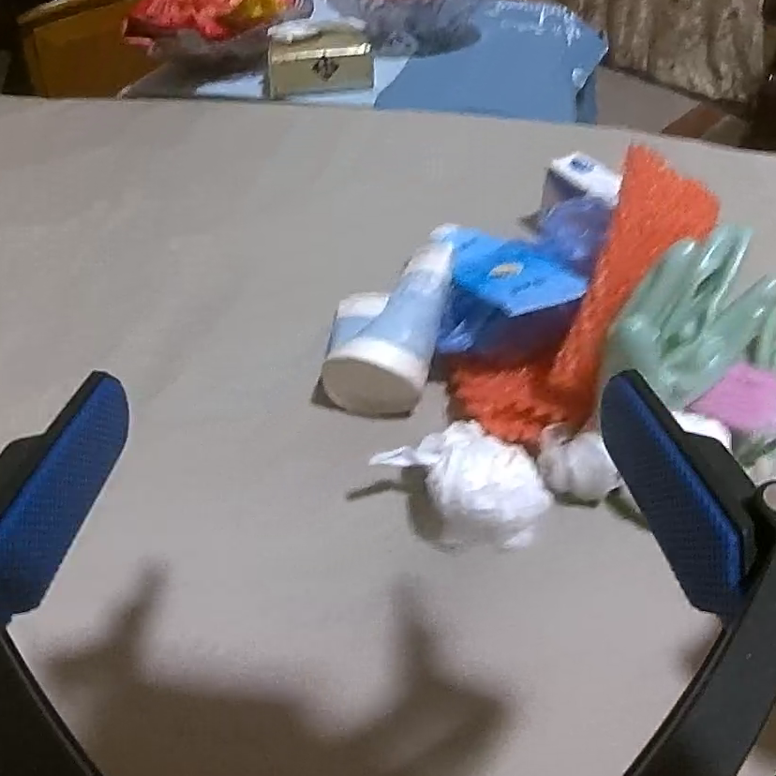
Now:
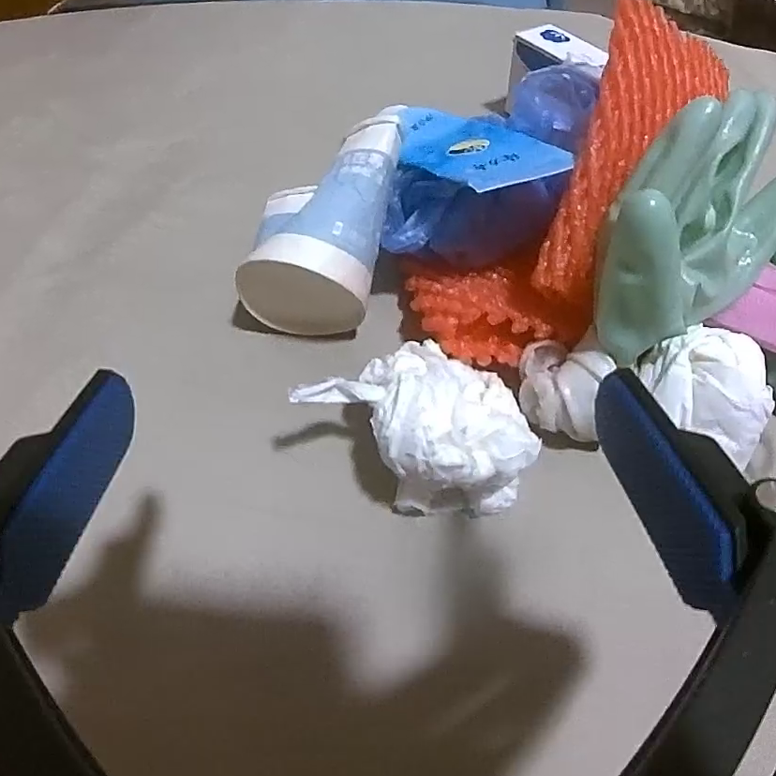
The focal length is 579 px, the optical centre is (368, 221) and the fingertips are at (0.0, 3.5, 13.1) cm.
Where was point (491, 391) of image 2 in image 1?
[516, 459]
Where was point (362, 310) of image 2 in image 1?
[418, 396]
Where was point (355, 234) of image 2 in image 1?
[418, 339]
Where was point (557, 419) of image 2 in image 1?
[565, 482]
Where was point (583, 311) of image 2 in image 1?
[588, 401]
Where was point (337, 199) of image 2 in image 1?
[405, 311]
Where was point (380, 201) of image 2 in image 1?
[437, 313]
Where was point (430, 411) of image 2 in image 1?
[471, 471]
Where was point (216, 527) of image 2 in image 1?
[295, 562]
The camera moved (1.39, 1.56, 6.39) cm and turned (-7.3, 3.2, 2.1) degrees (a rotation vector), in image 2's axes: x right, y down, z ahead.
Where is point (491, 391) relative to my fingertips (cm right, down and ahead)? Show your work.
Same point in image 1: (516, 459)
Lens distortion: too large to triangulate
Depth ≈ 17.5 cm
Right of the camera ≈ 3.9 cm
Down from the camera ≈ 5.4 cm
Offset = (right, down, depth) − fingertips = (3.9, 5.4, 17.5) − (0.0, 3.5, 13.1) = (3.9, 1.9, 4.4) cm
Between the fingers? no
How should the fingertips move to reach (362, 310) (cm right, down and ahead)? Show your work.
Same point in image 1: (418, 396)
Lens distortion: too large to triangulate
Depth ≈ 21.3 cm
Right of the camera = (x − centre x) × depth ÷ focal length = (362 − 368) × 21.3 ÷ 579 = -0.2 cm
Down from the camera = (y − centre y) × depth ÷ focal length = (310 − 221) × 21.3 ÷ 579 = 3.3 cm
Offset = (right, down, depth) − fingertips = (-0.2, 3.3, 21.3) − (0.0, 3.5, 13.1) = (-0.2, -0.2, 8.2) cm
Between the fingers? no
